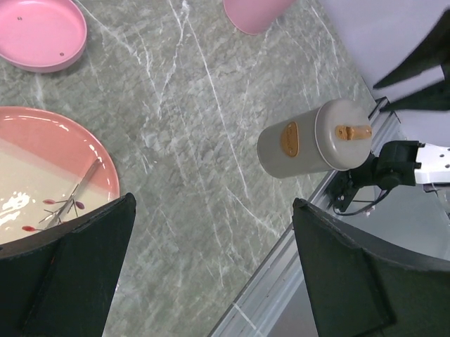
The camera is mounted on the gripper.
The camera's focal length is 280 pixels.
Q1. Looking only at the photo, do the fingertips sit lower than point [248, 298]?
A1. No.

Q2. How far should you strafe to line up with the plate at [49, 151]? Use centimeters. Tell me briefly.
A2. It comes to 21.3 centimeters left.

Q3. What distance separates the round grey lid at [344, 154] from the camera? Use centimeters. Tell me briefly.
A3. Depth: 39.0 centimeters.

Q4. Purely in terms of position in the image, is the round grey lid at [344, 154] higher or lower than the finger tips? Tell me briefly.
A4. The round grey lid at [344, 154] is higher in the image.

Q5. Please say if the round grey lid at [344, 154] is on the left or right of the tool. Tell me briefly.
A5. Confirmed: right.

